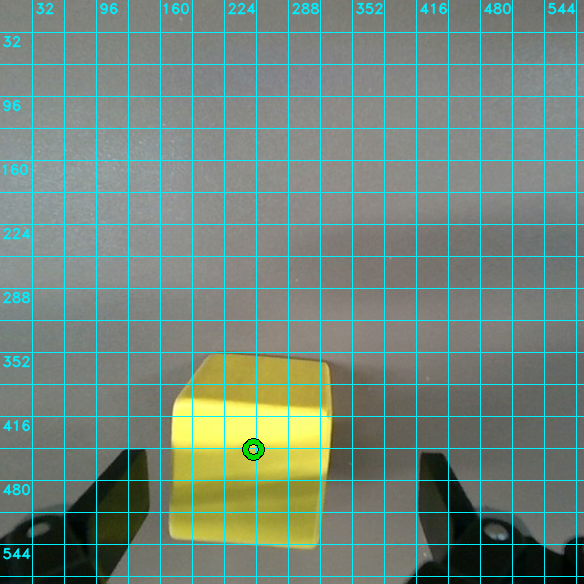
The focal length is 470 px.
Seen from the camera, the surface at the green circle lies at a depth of 5.8 in.
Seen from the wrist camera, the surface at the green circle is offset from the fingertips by 0.4 in left.
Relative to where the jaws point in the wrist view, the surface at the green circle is 0.5 in up.
